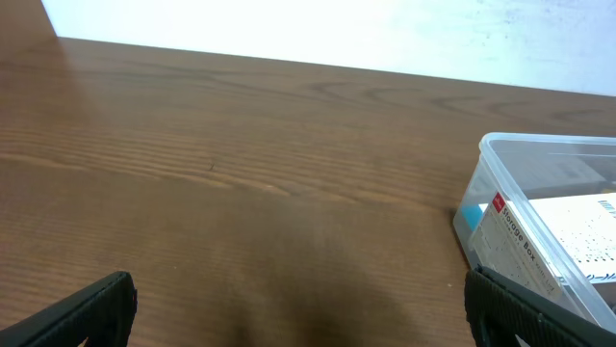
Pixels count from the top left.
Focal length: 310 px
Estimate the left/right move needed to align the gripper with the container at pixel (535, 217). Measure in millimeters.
Right by 141 mm

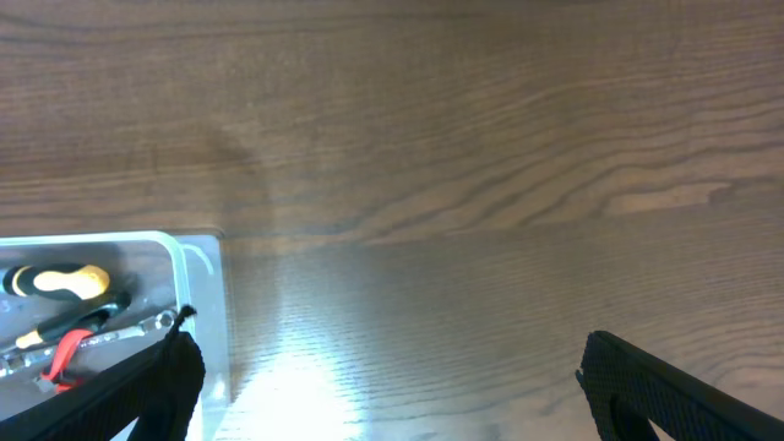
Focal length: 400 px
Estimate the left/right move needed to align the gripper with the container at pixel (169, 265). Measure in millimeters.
Left by 195 mm

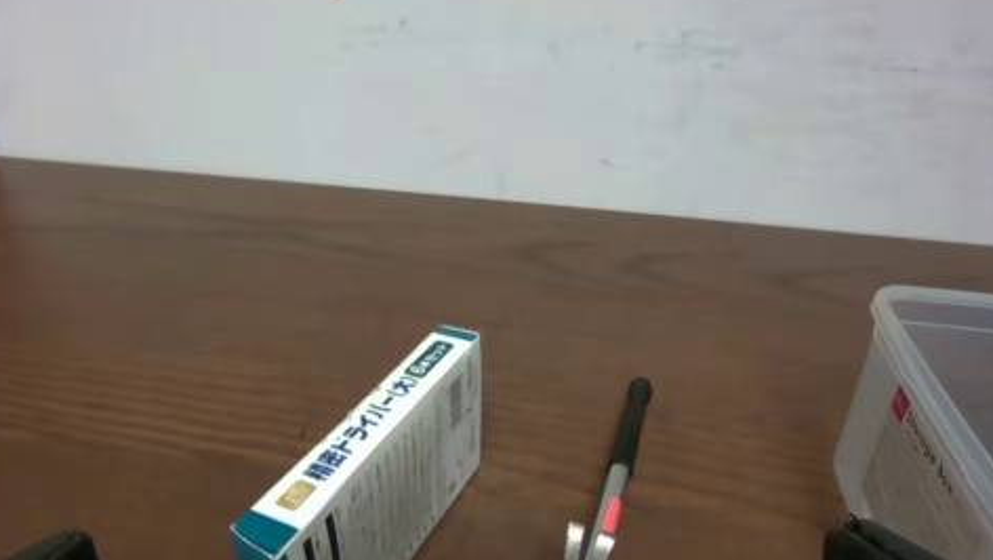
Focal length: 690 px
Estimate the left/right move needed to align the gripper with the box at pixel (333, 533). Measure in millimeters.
Left by 49 mm

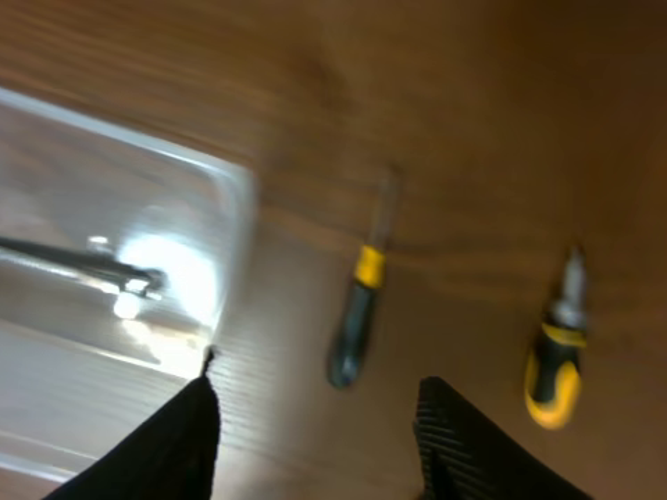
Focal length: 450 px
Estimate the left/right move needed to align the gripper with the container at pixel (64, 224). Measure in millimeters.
Left by 170 mm

